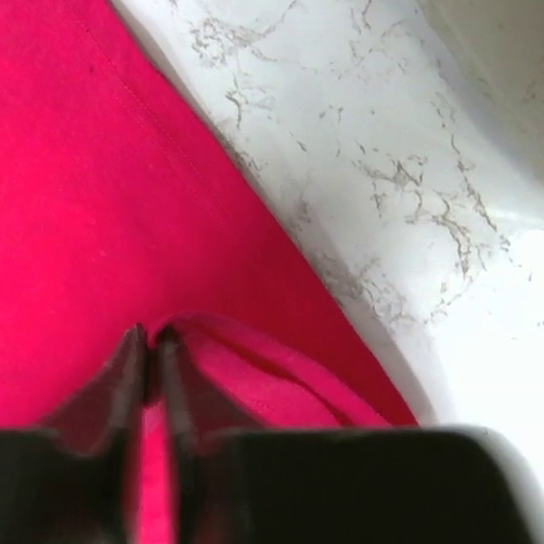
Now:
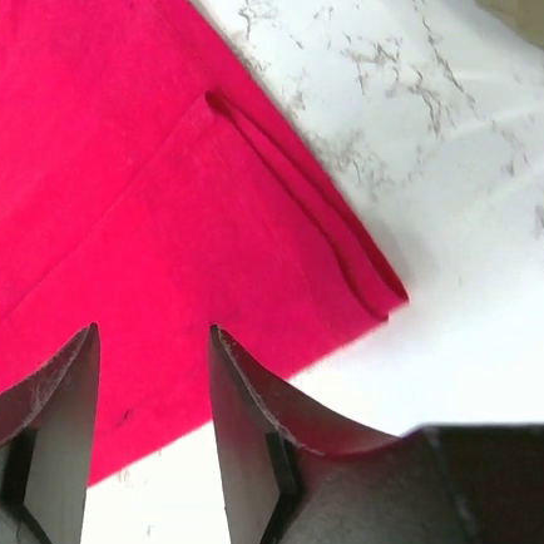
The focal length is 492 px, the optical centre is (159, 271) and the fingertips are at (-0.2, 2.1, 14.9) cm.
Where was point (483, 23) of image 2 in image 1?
[519, 154]
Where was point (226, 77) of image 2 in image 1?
[212, 171]
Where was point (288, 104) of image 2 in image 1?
[289, 213]
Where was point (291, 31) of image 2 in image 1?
[292, 129]
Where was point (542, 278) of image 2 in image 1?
out of view
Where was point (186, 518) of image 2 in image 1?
out of view
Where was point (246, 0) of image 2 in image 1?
[235, 82]
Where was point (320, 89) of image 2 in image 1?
[328, 202]
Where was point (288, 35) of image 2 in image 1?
[289, 133]
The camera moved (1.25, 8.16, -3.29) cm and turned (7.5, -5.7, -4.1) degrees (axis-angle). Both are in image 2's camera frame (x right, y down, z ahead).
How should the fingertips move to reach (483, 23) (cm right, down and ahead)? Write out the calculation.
Match in image 1: (519, 154)
Lens distortion: small
With the camera's turn undone = (519, 154) rotated by (-7.5, 5.7, 4.1) degrees = (598, 243)
Disparity in y = 243 - 23 = 220 px
Pixels from centre = 243 - 271 = -28 px
Depth = (focal length × move down - pixels from centre × move ahead) / disparity = (492 × 8.16 - (-28) × (-3.29)) / 220 = (4014.72 - 92.12) / 220 = 3922.6 / 220 = 17.8 cm
Right of the camera ≈ 11.9 cm
Down from the camera ≈ -9.1 cm
Offset = (right, down, depth) - fingertips = (11.9, -9.1, 17.8) - (-0.2, 2.1, 14.9) = (12.1, -11.2, 2.9) cm
Between the fingers? no
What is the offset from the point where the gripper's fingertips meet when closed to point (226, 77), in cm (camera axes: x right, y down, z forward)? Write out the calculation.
Match in image 1: (212, 171)
Lens distortion: small
With the camera's turn undone = (212, 171) rotated by (-7.5, 5.7, 4.1) degrees = (266, 241)
Disparity in y = 241 - 77 = 164 px
Pixels from centre = 241 - 271 = -30 px
Depth = (focal length × move down - pixels from centre × move ahead) / disparity = (492 × 8.16 - (-30) × (-3.29)) / 164 = (4014.72 - 98.7) / 164 = 3916.02 / 164 = 23.9 cm
Right of the camera = (x - centre x) × depth / focal length = (226 - 159) × 23.9 / 492 = 3.3 cm
Down from the camera = (y - centre y) × depth / focal length = (77 - 271) × 23.9 / 492 = -9.4 cm
Offset = (right, down, depth) - fingertips = (3.3, -9.4, 23.9) - (-0.2, 2.1, 14.9) = (3.5, -11.5, 9.0) cm
Between the fingers? no
